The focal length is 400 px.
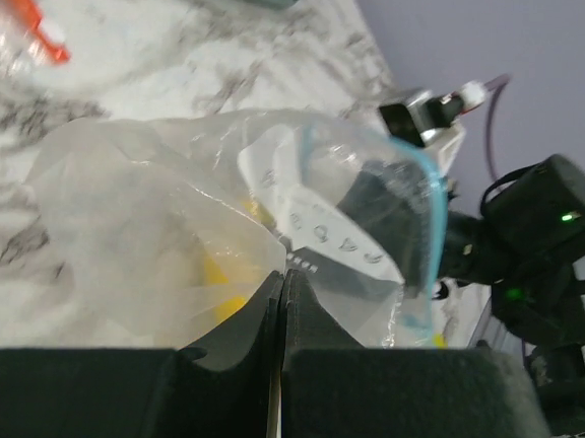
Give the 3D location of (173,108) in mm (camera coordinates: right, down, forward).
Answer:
(-93, -86, 315)

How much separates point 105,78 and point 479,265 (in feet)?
1.02

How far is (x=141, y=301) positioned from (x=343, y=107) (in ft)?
1.24

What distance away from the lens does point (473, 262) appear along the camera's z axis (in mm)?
306

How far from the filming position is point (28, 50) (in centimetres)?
24.9

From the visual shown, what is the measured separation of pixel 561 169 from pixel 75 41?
0.34 m

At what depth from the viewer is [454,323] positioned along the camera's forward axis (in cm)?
52.7

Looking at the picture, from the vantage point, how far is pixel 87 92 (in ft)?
0.87

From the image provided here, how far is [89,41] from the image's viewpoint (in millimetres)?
283

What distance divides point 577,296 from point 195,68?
1.197 feet

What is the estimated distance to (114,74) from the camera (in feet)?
0.94

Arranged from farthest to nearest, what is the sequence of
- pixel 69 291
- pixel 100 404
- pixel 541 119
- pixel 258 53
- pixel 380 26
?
pixel 380 26, pixel 541 119, pixel 258 53, pixel 69 291, pixel 100 404

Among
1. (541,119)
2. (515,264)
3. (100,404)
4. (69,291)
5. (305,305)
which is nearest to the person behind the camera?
(100,404)

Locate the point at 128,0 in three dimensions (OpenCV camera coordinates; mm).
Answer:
(-130, -174, 323)

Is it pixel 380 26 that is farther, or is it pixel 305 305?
pixel 380 26

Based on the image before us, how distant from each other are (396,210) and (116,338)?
0.19 meters

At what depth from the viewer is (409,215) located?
0.26m

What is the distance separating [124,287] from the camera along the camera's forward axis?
0.771 feet

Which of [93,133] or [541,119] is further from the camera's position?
[541,119]

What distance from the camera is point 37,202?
8.66 inches

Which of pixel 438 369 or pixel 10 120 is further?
pixel 10 120

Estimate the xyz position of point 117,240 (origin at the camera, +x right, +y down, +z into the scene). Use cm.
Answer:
(-10.5, 1.3, 24.2)

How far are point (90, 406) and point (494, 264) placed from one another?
0.33 metres
